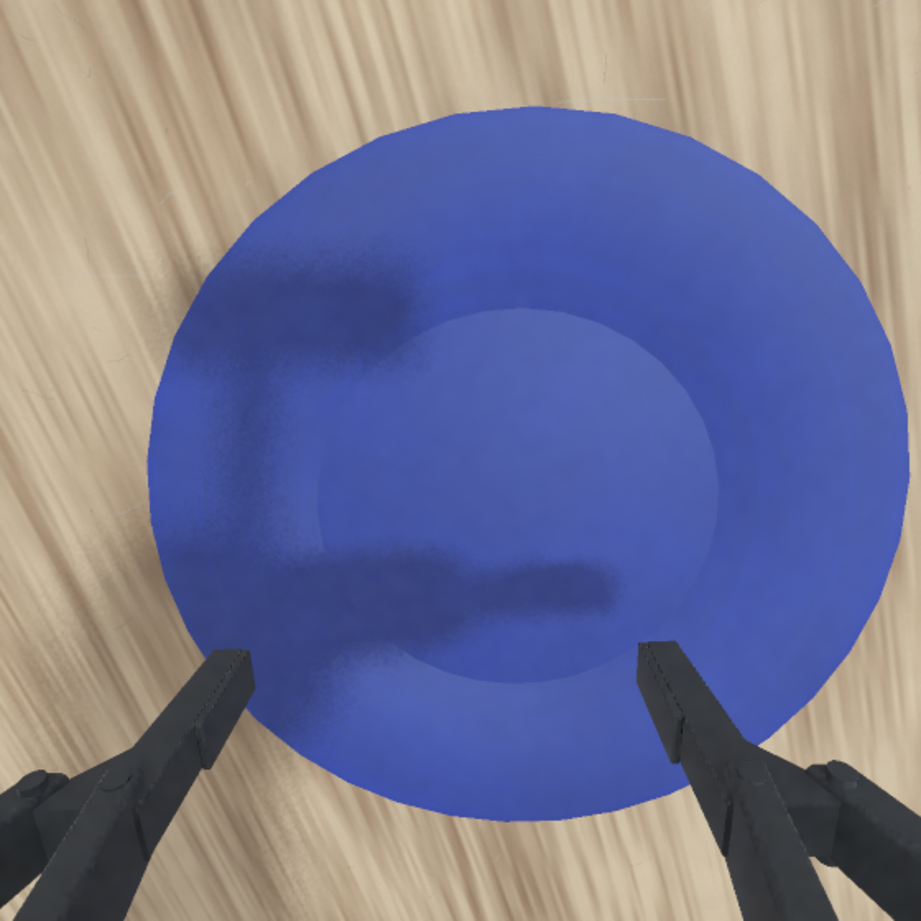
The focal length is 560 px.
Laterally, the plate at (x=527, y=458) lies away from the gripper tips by 2.4 cm to the right.
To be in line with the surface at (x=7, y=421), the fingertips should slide 14.7 cm to the left.
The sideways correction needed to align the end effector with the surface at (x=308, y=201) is 3.6 cm to the left.
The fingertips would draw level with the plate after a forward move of 5.1 cm.
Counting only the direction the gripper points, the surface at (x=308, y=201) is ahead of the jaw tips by 3.9 cm.
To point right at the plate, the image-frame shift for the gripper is up.
